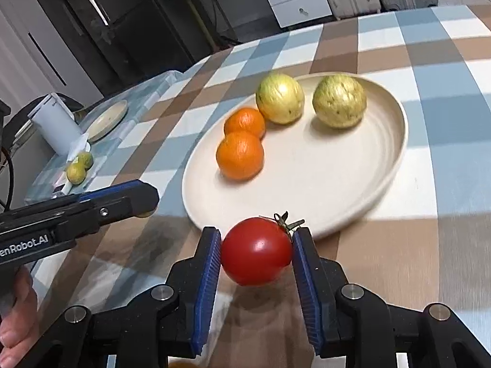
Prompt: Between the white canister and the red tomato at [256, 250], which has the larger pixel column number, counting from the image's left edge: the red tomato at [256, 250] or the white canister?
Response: The red tomato.

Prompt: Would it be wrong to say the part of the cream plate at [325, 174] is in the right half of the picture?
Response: No.

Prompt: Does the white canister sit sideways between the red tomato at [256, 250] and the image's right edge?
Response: No.

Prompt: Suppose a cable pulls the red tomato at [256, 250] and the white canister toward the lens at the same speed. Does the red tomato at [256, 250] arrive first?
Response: Yes.

